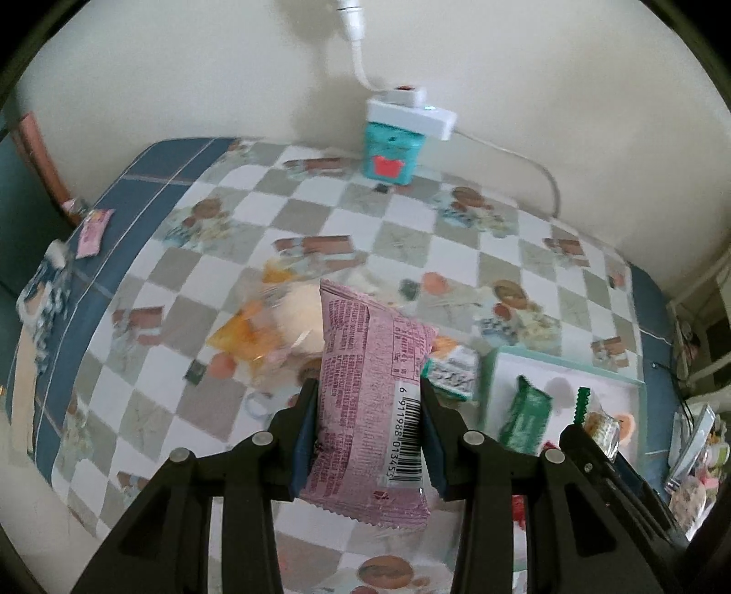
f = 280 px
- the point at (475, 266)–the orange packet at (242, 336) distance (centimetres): 27
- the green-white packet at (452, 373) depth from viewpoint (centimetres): 24
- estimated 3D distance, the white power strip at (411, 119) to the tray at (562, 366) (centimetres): 34
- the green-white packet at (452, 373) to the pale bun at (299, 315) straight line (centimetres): 14
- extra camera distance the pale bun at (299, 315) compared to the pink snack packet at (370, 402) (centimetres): 11
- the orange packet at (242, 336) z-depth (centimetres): 22
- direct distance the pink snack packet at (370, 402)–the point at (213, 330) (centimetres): 23
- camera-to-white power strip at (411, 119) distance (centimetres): 29
